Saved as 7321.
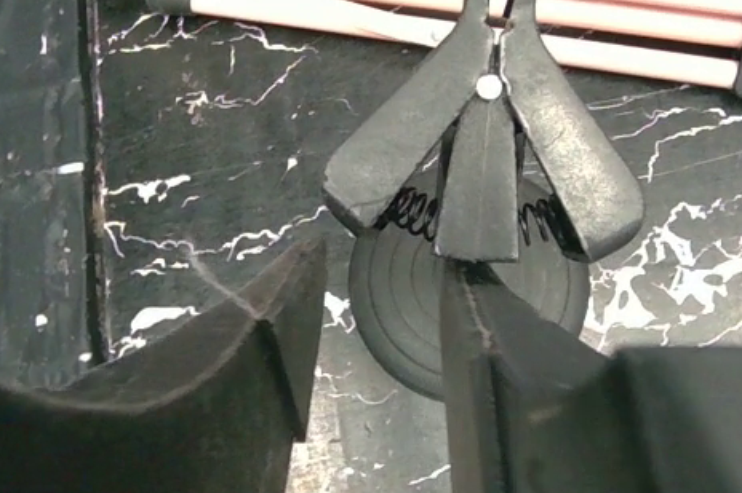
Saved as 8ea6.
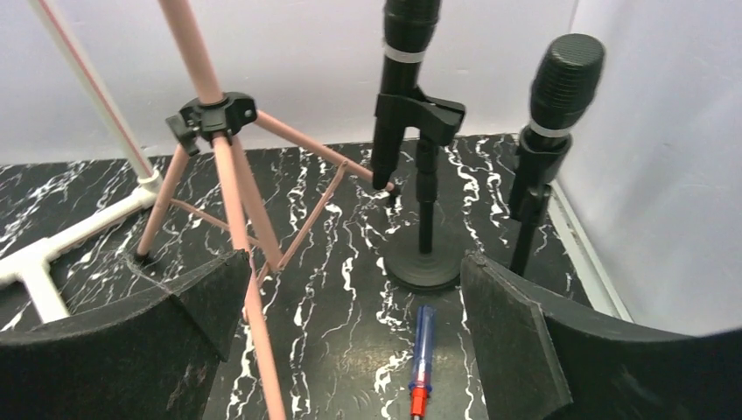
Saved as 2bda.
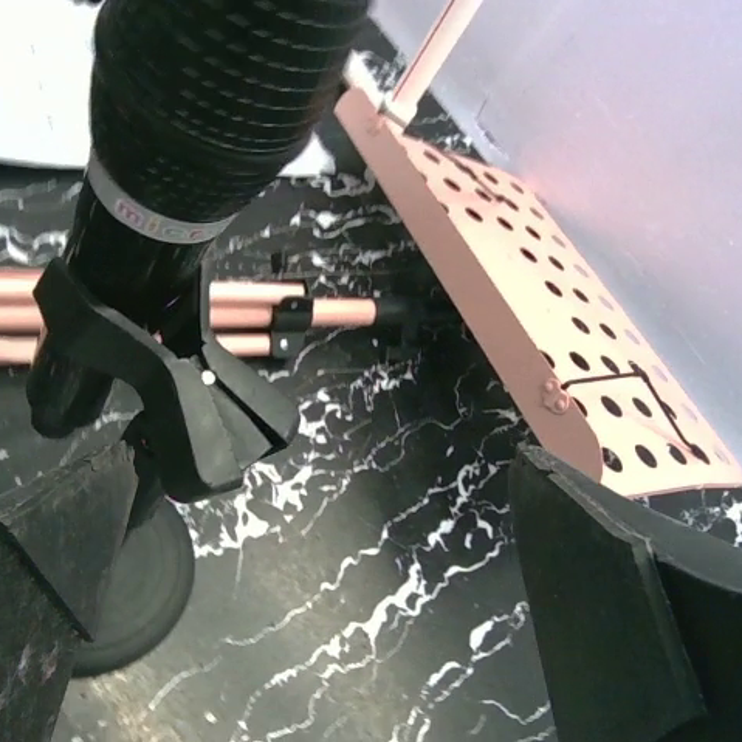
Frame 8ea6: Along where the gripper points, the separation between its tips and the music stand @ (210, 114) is 7 inches.
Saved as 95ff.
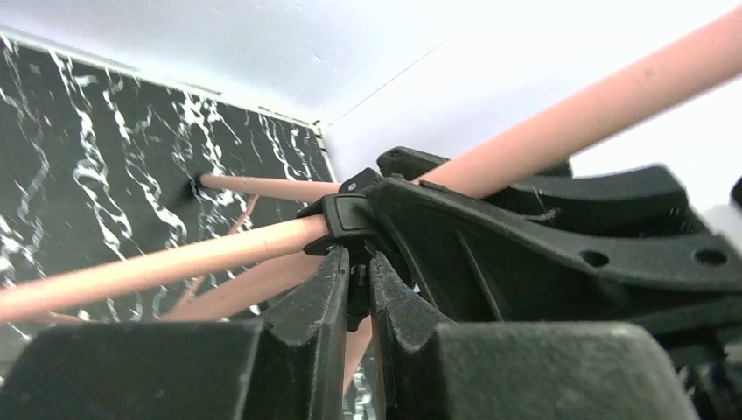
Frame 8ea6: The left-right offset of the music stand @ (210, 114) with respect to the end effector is 5 inches to the left.
